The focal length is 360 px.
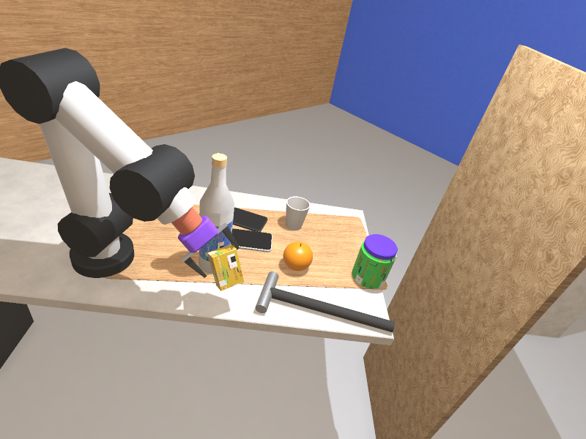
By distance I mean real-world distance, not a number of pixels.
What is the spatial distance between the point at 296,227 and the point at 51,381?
47.44 inches

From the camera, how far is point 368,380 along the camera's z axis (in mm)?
1649

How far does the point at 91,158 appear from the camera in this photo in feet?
2.309

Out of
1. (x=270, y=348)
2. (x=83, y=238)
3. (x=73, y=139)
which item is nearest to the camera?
(x=73, y=139)

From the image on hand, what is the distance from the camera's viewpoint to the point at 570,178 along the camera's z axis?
71.1 centimetres

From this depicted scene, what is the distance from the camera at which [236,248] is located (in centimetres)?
76.6

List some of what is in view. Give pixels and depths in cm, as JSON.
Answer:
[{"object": "box", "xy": [225, 267], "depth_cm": 75.1}, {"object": "hammer", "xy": [316, 305], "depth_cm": 83.7}, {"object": "phone", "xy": [253, 240], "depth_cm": 100.1}, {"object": "jar", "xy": [374, 261], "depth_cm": 88.1}]

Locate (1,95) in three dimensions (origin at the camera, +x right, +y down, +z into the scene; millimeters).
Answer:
(-1805, -768, 2257)

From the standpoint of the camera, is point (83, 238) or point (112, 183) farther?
point (83, 238)

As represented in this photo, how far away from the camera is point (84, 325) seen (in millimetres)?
1655

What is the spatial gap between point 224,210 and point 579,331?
239.0 cm

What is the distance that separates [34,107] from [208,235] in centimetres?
35.8

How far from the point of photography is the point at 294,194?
2823mm

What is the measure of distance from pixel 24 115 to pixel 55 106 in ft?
0.231

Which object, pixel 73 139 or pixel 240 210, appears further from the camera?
pixel 240 210

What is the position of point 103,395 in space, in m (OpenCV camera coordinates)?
(-0.744, 0.692, 1.434)

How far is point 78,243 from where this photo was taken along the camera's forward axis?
775 mm

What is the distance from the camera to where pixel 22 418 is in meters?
1.325
